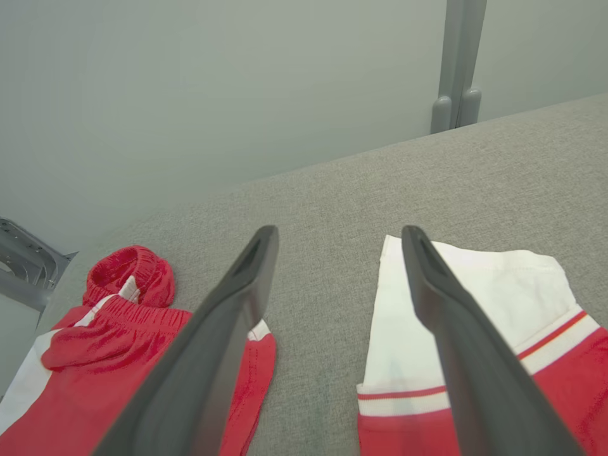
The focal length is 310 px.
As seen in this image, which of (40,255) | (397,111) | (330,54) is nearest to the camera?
(330,54)

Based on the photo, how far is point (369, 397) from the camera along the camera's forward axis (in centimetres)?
19.1

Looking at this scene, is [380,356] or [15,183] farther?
[15,183]

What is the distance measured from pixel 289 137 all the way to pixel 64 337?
50.5 centimetres

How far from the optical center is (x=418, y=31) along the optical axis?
20.04 inches

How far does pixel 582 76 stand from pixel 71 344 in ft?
3.123

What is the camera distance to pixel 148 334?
216 millimetres

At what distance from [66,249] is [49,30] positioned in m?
0.542

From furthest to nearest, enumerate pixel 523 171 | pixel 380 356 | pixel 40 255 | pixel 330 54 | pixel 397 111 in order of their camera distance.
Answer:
pixel 40 255
pixel 397 111
pixel 330 54
pixel 523 171
pixel 380 356

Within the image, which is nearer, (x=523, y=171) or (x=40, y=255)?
(x=523, y=171)

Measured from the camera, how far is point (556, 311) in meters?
0.191

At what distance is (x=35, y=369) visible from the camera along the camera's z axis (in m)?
0.274

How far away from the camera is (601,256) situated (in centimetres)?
21.7

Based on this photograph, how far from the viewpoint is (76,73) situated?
49.5 centimetres

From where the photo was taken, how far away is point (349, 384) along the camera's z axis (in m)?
0.212

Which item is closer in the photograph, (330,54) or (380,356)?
(380,356)

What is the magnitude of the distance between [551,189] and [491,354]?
0.288 meters

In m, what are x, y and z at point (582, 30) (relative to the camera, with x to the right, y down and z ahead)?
(0.542, -0.386, 0.525)

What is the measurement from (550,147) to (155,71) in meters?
0.571

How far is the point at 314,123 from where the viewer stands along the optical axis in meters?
0.619

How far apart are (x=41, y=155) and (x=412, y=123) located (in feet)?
2.402

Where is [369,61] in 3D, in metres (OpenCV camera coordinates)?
(0.118, -0.300, 0.537)

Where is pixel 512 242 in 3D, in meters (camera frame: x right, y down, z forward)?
(0.172, 0.012, 0.242)
